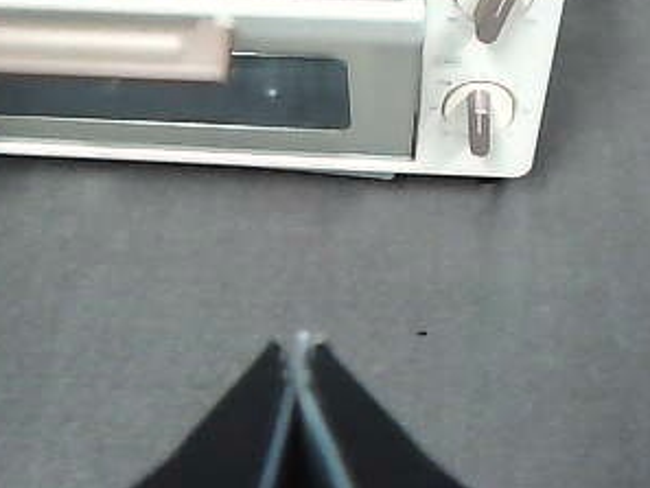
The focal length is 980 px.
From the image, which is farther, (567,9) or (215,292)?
(567,9)

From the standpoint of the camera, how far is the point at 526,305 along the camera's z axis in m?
0.523

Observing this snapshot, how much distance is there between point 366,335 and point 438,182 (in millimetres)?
116

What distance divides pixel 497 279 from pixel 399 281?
0.053m

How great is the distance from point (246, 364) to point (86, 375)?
8.0 cm

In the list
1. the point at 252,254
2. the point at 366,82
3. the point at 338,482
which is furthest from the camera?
the point at 252,254

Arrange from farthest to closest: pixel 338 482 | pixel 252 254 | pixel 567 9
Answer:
pixel 567 9 > pixel 252 254 > pixel 338 482

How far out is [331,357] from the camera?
0.130m

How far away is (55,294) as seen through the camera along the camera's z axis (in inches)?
20.73

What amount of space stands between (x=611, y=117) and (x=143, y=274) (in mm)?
302

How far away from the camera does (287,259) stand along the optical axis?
1.780 feet

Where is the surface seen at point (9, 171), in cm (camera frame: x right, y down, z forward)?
(-18.8, -4.3, 58.3)

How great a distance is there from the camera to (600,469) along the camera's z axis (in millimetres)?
465

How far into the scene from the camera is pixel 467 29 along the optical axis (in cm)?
46.7

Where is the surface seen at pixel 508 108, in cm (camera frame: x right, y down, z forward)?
(9.4, -7.0, 50.4)

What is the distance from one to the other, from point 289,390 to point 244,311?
0.409m

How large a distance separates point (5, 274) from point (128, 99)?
0.381 ft

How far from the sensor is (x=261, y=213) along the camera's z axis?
1.849ft

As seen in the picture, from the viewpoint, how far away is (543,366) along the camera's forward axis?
499 millimetres

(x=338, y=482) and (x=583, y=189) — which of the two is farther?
(x=583, y=189)

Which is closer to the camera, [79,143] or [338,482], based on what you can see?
[338,482]

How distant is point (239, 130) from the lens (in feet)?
1.756

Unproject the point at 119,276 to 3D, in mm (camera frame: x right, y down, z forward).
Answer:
(-111, 18, 534)
